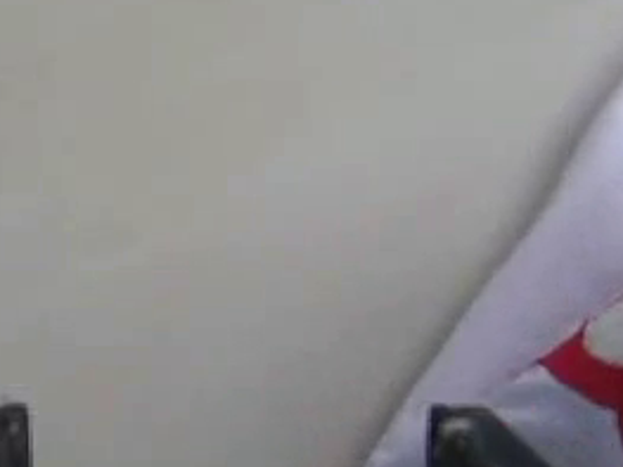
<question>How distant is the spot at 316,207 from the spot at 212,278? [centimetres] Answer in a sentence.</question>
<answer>A string stretched from the spot at 212,278 to the spot at 316,207 would measure 4.5 centimetres.</answer>
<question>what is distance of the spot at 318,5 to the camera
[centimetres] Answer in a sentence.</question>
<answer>The spot at 318,5 has a depth from the camera of 43.2 centimetres.</answer>
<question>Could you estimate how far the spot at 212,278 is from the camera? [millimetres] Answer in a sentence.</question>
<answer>The distance from the camera to the spot at 212,278 is 370 millimetres.</answer>
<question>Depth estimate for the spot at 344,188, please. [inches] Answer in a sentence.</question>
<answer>The spot at 344,188 appears at a camera distance of 15.6 inches.</answer>
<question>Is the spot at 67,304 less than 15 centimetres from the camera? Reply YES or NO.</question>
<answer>NO.</answer>
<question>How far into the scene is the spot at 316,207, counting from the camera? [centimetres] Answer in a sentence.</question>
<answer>Seen from the camera, the spot at 316,207 lies at a depth of 39.0 centimetres.</answer>
